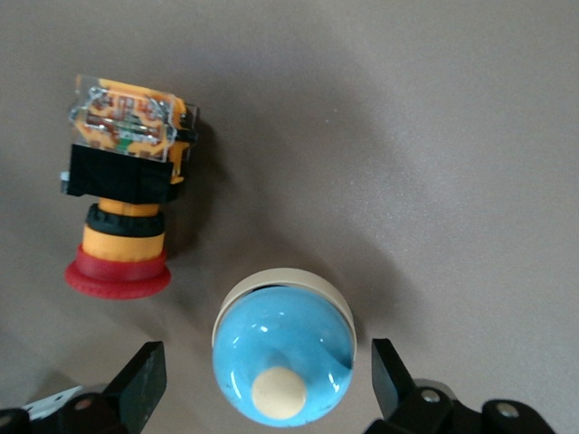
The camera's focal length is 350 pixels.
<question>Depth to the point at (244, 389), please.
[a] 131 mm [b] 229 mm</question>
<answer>a</answer>
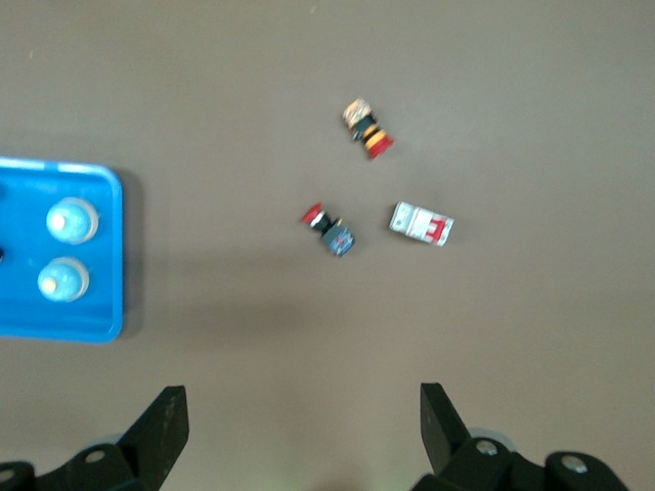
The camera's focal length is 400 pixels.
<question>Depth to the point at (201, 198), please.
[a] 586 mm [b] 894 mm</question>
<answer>a</answer>
